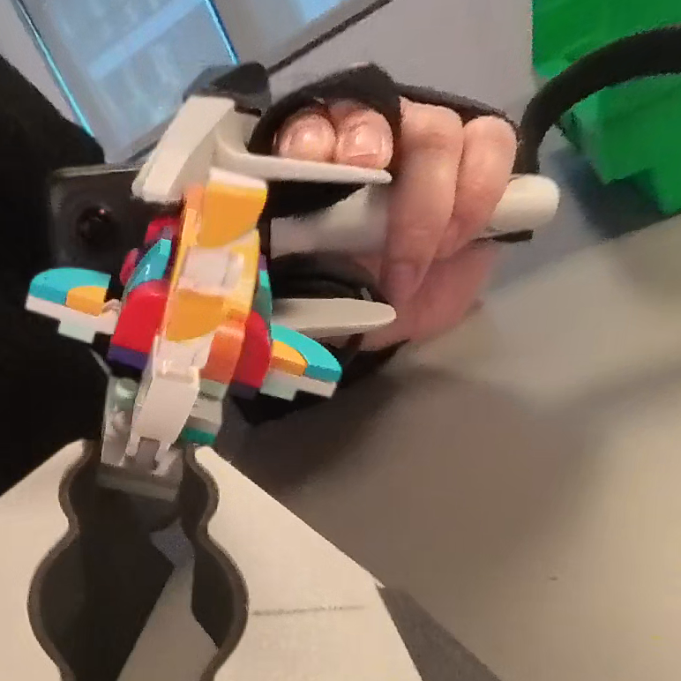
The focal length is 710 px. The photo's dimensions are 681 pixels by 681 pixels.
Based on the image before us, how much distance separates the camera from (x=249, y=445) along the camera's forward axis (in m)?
0.36

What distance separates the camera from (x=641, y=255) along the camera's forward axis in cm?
36.8

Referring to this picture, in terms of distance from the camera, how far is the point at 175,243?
122 millimetres

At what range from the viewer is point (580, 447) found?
0.850ft

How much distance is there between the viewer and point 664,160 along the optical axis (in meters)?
0.37

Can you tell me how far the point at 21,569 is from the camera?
0.281 feet

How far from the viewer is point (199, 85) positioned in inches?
8.73
